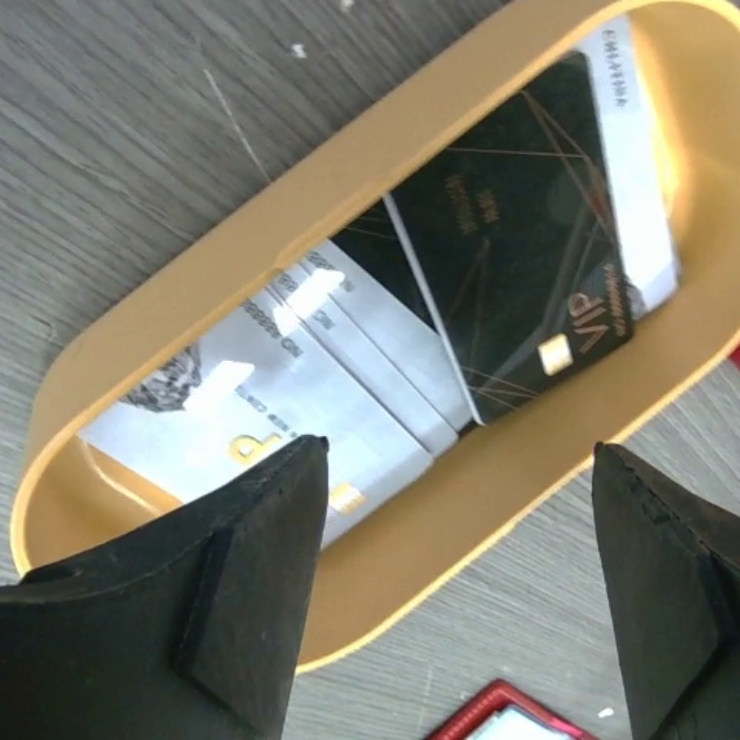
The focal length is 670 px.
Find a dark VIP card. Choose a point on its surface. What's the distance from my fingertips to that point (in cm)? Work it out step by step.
Where the fingertips would meet: at (457, 454), depth ≈ 14.9 cm
Dark VIP card: at (503, 216), depth ≈ 16.2 cm
Forward = object depth − fingertip depth = 16.2 − 14.9 = 1.3 cm
Right of the fingertips ≈ 1.1 cm
Down from the fingertips ≈ -5.6 cm
Total distance = √(forward² + right² + down²) = √(1.3² + 1.1² + (-5.6)²) = 5.9 cm
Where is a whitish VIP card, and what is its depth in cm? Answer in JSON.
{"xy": [625, 111], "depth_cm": 16.3}
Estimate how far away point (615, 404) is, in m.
0.186
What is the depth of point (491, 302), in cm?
17.3
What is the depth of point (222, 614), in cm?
8.7
